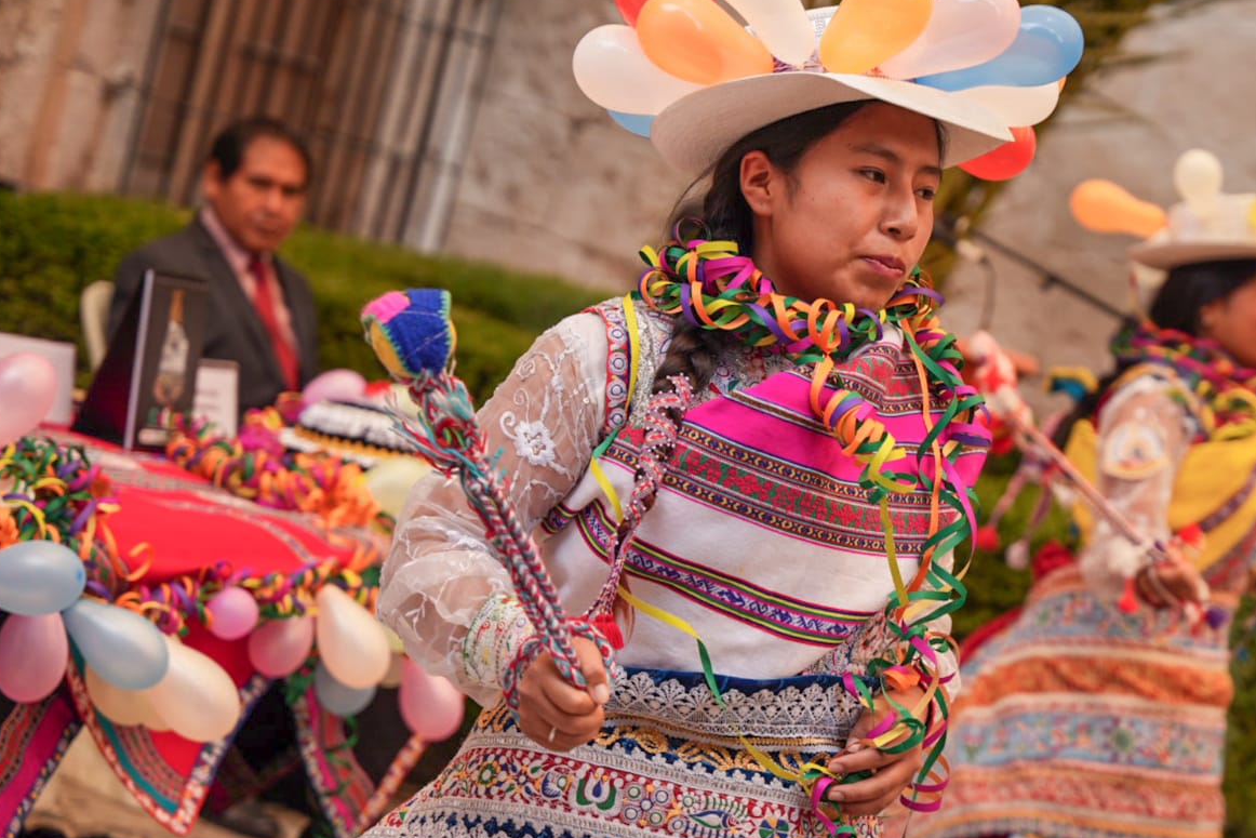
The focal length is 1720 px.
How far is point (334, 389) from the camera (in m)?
3.63
